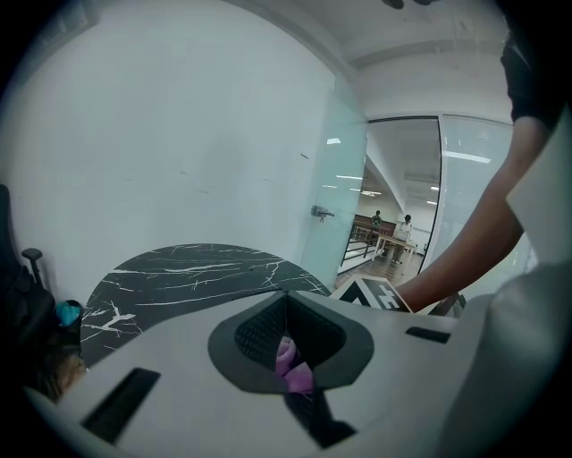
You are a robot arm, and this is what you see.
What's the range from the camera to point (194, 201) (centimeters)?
62.3cm
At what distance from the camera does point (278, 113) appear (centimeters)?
74.7cm
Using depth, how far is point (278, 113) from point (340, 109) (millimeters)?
748mm
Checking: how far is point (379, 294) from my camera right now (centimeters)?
11.7cm
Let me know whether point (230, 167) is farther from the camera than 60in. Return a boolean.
False
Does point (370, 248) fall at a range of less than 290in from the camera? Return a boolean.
True
